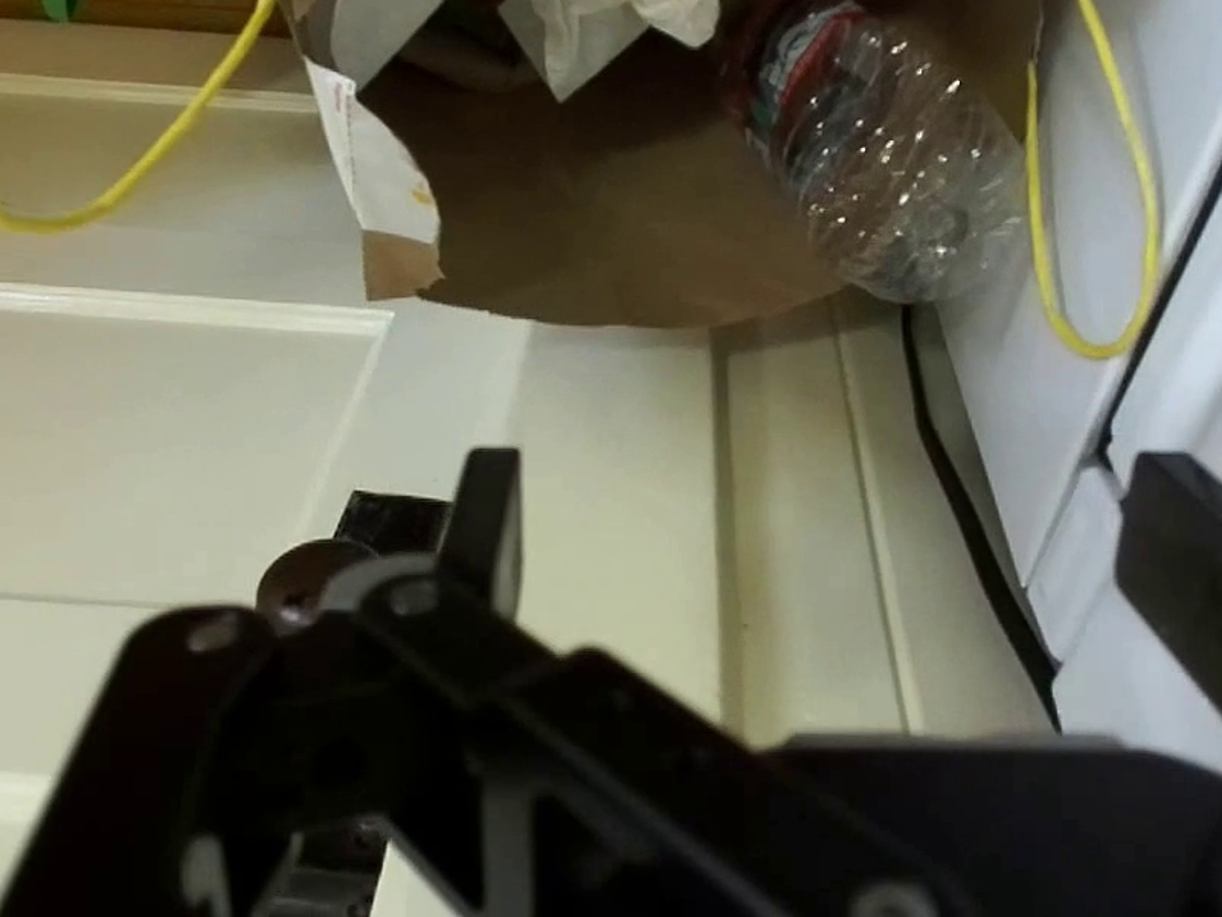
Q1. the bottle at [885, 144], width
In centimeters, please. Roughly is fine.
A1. Approximately 8cm.

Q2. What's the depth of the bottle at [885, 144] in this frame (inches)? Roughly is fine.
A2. Approximately 17in.

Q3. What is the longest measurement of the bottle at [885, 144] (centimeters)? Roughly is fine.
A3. Approximately 13cm.

